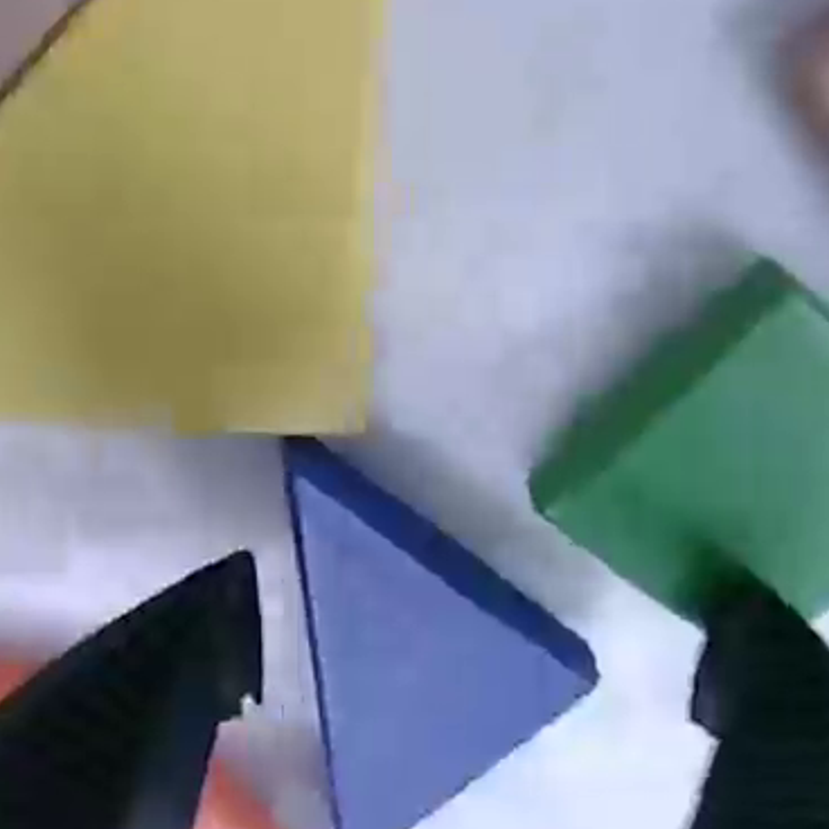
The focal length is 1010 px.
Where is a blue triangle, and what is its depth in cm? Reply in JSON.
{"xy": [442, 670], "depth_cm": 12.0}
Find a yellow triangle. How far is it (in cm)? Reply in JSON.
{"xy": [140, 248], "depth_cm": 10.1}
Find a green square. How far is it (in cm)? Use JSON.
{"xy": [767, 451], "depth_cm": 10.5}
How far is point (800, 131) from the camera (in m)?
0.10
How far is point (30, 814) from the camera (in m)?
0.09
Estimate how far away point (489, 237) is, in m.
0.10
